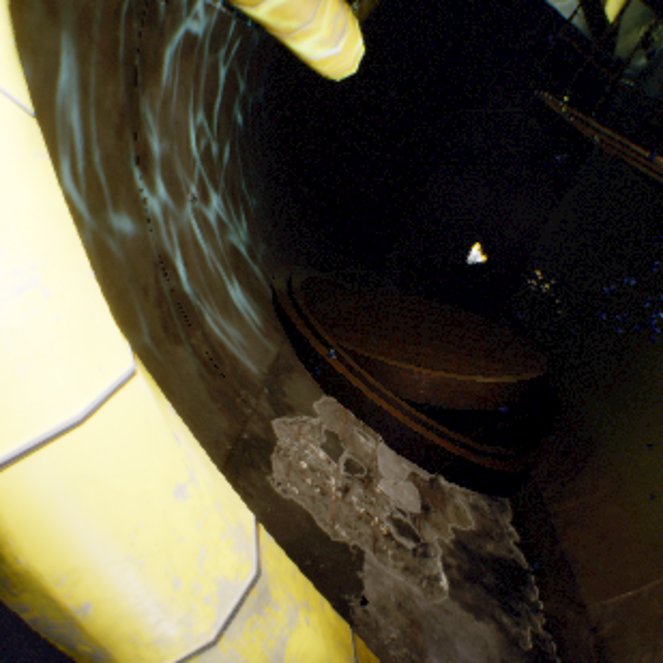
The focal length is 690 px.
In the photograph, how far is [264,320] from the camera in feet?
18.3

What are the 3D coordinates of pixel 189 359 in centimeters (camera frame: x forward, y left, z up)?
(399, 80, -18)

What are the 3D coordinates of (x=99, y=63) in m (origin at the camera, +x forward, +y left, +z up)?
(3.35, 1.04, 1.19)

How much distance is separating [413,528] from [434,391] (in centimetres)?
136

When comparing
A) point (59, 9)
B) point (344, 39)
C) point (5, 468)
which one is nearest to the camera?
point (5, 468)

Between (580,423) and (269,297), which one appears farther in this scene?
(580,423)

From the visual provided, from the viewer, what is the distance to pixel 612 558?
492cm

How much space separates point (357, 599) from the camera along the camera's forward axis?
346cm

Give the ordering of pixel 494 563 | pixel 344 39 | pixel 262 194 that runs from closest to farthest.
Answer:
1. pixel 344 39
2. pixel 494 563
3. pixel 262 194

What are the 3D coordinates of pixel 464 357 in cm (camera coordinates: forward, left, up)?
(623, -123, -27)

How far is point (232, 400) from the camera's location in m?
4.20

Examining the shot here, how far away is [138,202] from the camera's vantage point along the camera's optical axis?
3.93 meters

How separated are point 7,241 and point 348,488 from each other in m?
3.64

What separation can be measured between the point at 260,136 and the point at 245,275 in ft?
8.18

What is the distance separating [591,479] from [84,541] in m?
5.65

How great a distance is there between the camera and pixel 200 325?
436 cm

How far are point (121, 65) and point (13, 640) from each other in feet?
8.78

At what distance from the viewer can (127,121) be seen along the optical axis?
3787 millimetres

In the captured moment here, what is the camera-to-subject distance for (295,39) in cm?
393

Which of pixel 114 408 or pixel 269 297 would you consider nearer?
pixel 114 408

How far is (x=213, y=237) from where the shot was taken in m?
5.25

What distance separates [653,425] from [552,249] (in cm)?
579

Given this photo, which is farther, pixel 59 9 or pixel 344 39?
pixel 344 39
